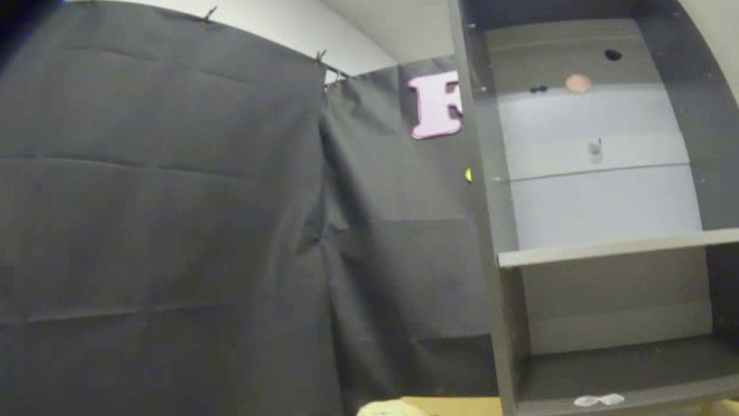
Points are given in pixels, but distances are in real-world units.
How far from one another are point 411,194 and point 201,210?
24.51 inches

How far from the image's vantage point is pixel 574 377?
15.45 inches

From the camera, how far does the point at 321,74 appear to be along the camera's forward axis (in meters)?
1.56

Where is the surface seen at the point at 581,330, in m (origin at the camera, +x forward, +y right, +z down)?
(0.516, 0.352, 0.229)

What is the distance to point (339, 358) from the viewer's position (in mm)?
1076

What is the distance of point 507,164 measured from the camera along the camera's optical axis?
25.08 inches

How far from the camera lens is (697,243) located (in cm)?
27.0

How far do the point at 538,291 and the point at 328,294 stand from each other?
27.86 inches

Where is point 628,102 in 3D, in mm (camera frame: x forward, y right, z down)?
(584, 479, -270)

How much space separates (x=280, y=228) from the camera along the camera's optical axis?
3.650ft

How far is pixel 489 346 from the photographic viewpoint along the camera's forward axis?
890 mm

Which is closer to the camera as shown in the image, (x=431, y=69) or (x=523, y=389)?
(x=523, y=389)

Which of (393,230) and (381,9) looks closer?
(393,230)

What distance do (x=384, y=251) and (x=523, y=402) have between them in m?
0.76

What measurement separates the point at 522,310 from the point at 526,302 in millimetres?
68

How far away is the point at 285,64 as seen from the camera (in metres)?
1.41

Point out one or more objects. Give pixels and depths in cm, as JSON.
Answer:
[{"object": "dark grey cabinet", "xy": [607, 205], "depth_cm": 55.4}, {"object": "light shelf", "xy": [636, 246], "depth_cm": 30.2}]

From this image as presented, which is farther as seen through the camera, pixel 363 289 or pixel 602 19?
pixel 363 289
